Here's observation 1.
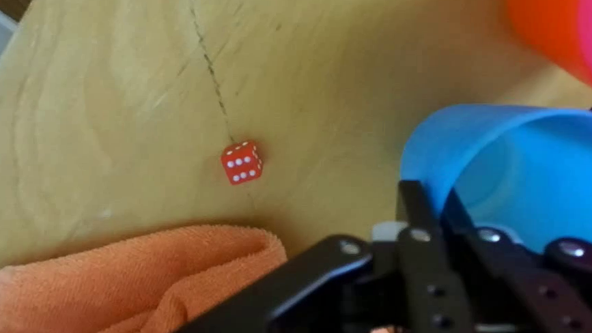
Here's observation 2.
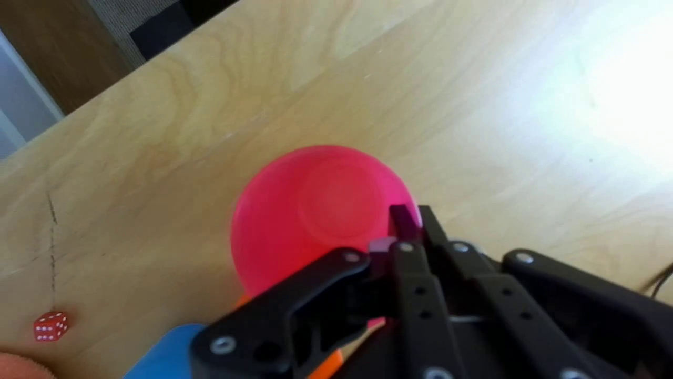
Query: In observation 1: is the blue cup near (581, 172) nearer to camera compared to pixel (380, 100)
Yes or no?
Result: Yes
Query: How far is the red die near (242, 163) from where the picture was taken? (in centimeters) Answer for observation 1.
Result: Approx. 23.4 centimetres
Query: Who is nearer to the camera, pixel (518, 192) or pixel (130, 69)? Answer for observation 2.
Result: Pixel (518, 192)
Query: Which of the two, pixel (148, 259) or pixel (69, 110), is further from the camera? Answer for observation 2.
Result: Pixel (69, 110)
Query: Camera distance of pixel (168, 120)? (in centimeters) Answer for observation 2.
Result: Approx. 26.3 centimetres
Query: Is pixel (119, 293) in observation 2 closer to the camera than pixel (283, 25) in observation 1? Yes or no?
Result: No
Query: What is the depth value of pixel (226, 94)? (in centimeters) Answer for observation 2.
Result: Approx. 26.1 centimetres
